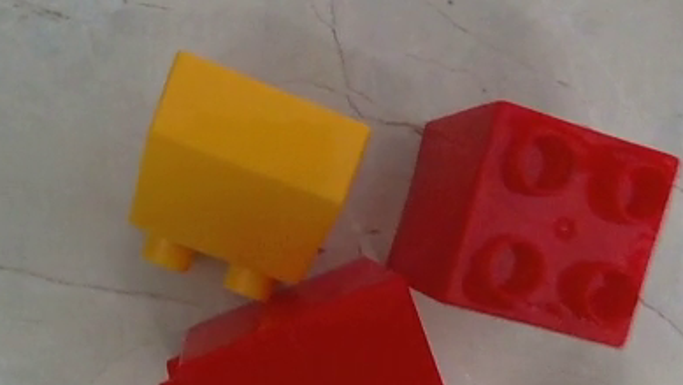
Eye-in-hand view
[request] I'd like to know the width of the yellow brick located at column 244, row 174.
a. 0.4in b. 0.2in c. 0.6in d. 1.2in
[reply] d.
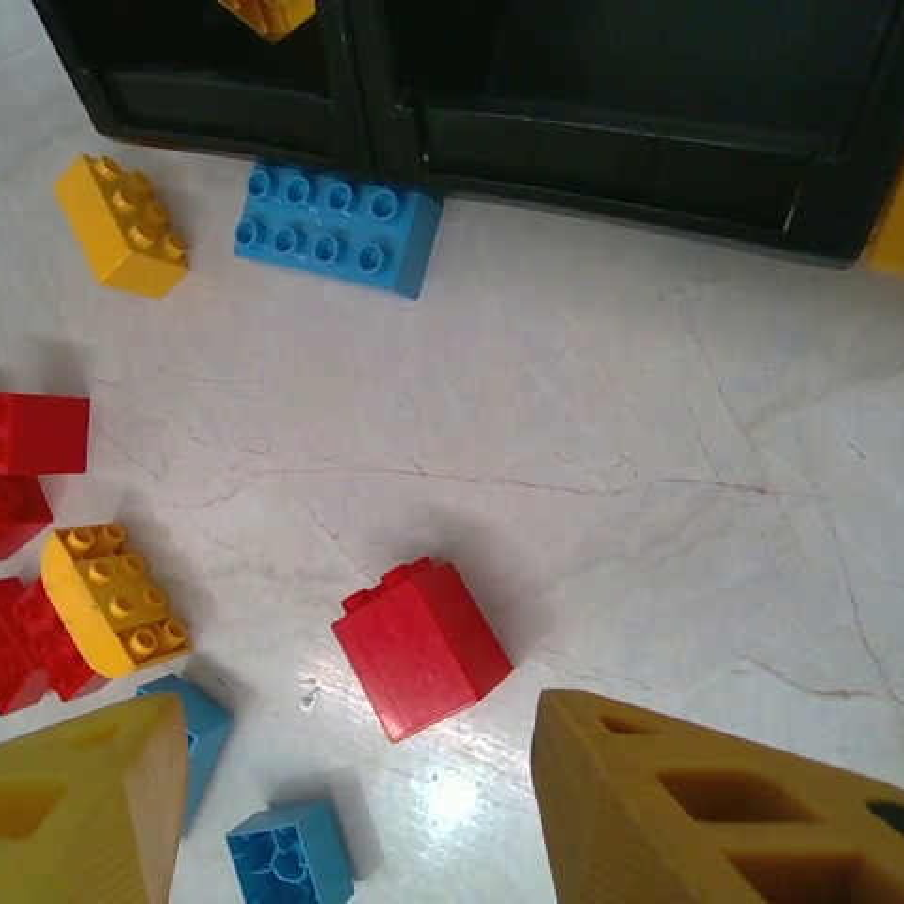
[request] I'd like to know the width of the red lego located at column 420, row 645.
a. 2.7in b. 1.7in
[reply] b.
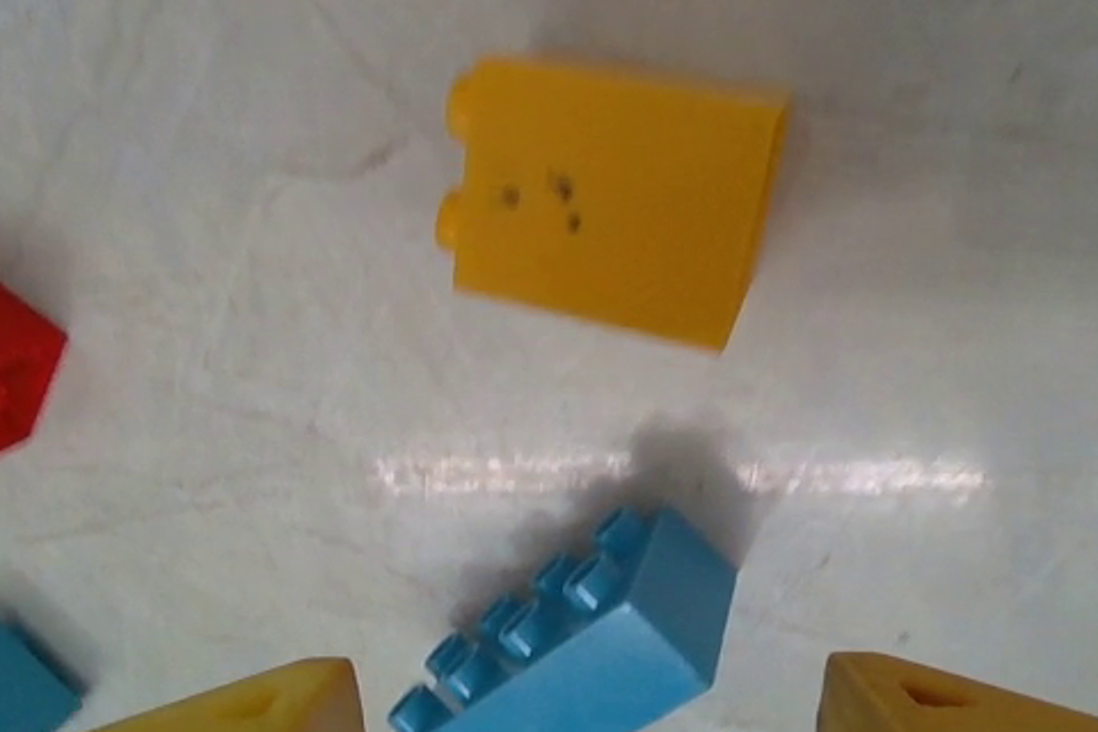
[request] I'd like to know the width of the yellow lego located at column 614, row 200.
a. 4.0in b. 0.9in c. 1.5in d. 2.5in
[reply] c.
